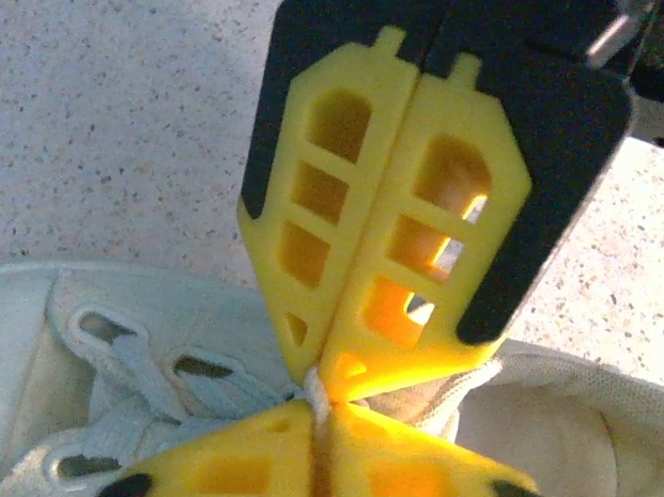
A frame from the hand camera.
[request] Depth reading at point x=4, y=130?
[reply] 20.6 centimetres
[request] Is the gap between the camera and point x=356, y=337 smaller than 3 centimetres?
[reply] no
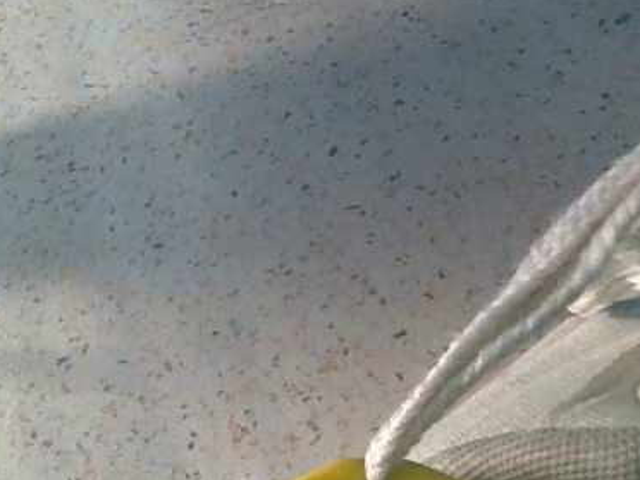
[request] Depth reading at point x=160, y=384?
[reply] 23.0 centimetres
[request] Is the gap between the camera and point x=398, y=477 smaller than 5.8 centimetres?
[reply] no
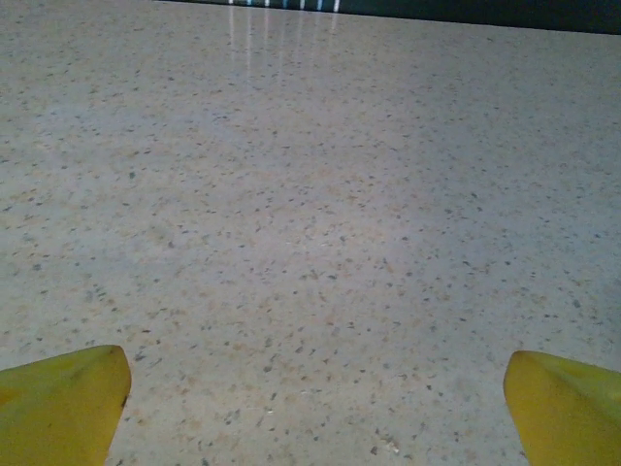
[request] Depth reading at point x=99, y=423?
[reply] 8.4 centimetres
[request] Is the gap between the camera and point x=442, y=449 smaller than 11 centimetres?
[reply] no
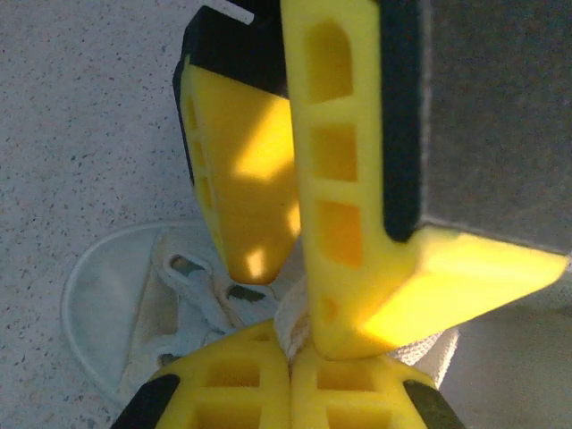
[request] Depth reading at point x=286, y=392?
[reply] 6.1 centimetres
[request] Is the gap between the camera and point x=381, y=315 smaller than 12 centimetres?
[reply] yes
